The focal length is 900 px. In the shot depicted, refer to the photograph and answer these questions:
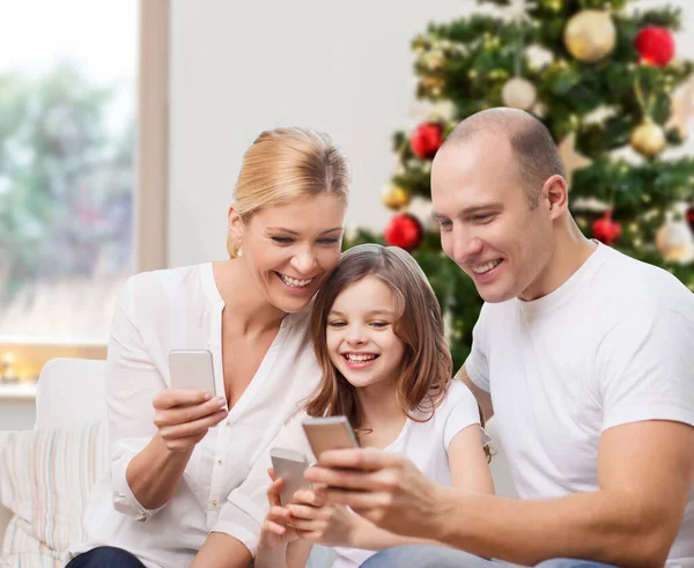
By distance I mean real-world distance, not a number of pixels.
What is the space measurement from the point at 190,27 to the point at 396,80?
0.99m

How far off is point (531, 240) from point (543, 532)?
0.55 metres

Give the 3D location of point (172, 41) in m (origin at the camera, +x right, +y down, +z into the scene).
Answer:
(-0.81, -1.13, 4.22)

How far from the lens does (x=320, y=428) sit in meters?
1.24

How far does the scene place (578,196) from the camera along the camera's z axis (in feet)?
10.4

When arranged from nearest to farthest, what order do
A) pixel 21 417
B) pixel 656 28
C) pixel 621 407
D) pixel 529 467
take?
pixel 621 407
pixel 529 467
pixel 656 28
pixel 21 417

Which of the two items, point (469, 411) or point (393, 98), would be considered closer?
point (469, 411)

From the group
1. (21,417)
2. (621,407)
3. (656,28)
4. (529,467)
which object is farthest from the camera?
(21,417)

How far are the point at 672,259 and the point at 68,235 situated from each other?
2.73 m

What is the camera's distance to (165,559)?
1.86 meters

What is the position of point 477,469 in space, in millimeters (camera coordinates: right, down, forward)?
(255, 363, 1774)

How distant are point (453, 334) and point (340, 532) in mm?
1784

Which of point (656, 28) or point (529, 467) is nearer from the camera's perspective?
point (529, 467)

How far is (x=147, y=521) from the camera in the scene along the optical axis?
187cm

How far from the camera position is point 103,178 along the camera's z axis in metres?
4.31

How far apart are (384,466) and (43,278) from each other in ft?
11.3

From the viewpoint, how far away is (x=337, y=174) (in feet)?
6.01

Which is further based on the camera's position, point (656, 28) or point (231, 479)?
point (656, 28)

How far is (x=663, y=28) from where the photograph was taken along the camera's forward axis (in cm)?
316

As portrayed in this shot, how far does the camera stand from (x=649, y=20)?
3189 millimetres

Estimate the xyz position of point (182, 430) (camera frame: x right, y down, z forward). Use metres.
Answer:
(-0.30, 0.26, 1.62)

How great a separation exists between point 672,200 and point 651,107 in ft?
1.10

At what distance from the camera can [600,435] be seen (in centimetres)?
157
